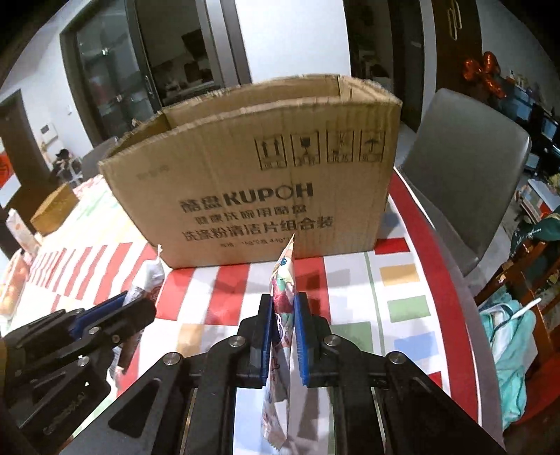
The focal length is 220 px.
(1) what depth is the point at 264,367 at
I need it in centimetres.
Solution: approx. 7.0 centimetres
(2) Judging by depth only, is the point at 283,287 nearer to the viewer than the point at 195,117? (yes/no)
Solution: yes
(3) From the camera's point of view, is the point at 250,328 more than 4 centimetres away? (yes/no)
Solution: yes
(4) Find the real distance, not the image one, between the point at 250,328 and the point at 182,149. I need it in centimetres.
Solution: approx. 11.3 centimetres
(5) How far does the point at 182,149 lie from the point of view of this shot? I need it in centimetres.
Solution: approx. 11.9 centimetres
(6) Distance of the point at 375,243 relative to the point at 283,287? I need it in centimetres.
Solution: approx. 13.7 centimetres
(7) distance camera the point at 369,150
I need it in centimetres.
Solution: approx. 12.1 centimetres
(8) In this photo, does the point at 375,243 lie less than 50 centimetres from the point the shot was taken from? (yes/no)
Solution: yes
